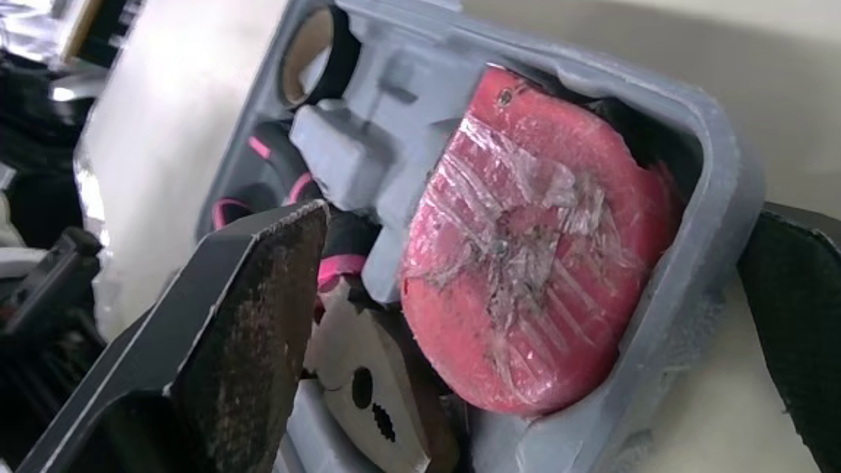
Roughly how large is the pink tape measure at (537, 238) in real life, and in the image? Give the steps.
Real span ~ 5.5 cm
Opposite edges: (459, 393), (599, 117)
Apparent span = sqrt((599 - 459)**2 + (393 - 117)**2) = 309 px
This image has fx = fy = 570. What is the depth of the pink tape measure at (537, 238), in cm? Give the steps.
Distance = focal length * real span / apparent span = 570 * 5.5 / 309 = 10.1 cm
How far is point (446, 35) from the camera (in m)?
0.138
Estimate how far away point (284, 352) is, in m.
0.079
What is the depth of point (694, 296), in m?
0.080
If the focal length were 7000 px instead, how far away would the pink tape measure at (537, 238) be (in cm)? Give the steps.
Distance = focal length * real span / apparent span = 7000 * 5.5 / 309 = 124.6 cm
